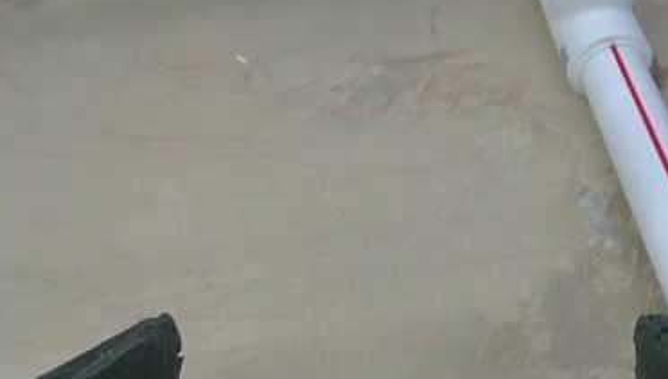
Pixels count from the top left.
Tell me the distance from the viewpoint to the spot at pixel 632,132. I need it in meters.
Close to 0.264 meters.
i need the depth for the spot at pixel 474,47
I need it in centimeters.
Estimated at 34.3 centimeters.
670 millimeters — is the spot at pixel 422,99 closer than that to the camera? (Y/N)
Y
